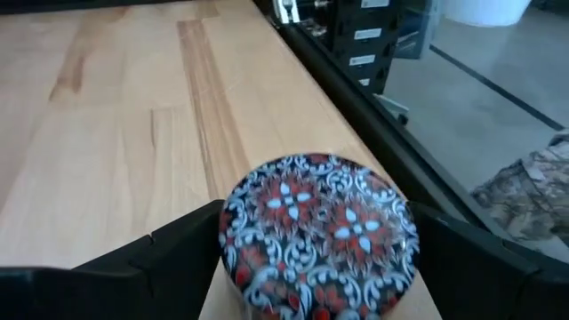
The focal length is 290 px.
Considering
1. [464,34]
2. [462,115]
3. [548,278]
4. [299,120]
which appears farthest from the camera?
[464,34]

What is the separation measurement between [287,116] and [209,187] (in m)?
0.074

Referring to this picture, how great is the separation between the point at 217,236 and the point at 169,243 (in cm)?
2.6

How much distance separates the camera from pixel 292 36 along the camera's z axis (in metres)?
0.279

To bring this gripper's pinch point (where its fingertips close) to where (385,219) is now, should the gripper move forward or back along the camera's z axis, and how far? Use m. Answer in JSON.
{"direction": "back", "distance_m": 0.022}

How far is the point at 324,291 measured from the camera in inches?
2.88

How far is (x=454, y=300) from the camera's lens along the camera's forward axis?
7.8cm

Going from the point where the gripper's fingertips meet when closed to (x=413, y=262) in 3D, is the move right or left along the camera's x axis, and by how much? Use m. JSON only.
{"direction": "right", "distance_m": 0.025}

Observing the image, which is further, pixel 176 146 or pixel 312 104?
pixel 312 104

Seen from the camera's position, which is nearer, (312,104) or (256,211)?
(256,211)

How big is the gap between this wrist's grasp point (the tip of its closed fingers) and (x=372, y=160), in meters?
0.072

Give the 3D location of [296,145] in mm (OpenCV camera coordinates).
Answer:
(6, -11, 172)

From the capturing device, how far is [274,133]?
0.587 ft

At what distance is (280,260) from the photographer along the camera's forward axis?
78 millimetres

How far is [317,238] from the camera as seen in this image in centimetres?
8.2

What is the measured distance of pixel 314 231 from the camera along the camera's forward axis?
84 millimetres

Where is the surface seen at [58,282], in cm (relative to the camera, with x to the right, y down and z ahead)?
(-3.1, 1.6, 3.8)

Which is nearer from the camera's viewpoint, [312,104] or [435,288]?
[435,288]

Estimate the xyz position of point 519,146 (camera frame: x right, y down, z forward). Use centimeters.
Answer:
(110.2, -8.0, 134.8)

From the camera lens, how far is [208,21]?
0.305 metres

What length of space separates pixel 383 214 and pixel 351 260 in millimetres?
19

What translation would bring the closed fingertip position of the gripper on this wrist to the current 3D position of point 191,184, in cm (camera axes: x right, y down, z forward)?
(-6.0, -0.8, 4.0)

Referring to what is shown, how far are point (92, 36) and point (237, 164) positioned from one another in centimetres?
23.4

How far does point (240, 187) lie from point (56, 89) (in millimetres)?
202

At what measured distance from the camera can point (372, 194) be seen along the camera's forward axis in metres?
0.094

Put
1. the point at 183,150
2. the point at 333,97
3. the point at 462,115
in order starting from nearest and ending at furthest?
1. the point at 183,150
2. the point at 333,97
3. the point at 462,115

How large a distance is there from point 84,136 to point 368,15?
395 millimetres
